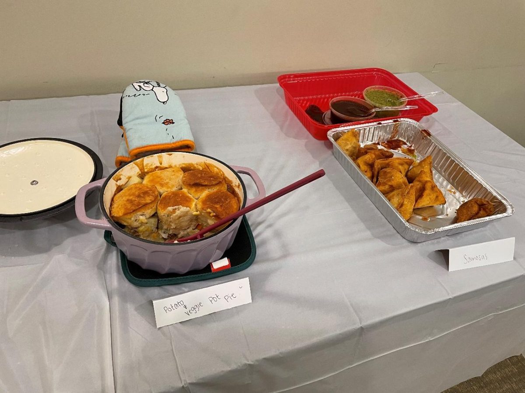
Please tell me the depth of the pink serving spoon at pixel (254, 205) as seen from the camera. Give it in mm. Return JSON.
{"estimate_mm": 662}
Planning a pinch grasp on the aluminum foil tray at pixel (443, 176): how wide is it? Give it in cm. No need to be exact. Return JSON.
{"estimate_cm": 20}
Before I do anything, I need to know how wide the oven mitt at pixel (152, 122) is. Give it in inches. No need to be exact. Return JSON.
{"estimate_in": 6}
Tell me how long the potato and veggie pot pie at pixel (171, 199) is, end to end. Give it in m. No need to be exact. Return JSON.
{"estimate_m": 0.21}
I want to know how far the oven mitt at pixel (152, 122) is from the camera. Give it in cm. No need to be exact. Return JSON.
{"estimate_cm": 93}
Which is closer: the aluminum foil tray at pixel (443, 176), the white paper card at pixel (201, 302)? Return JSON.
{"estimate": "white paper card"}
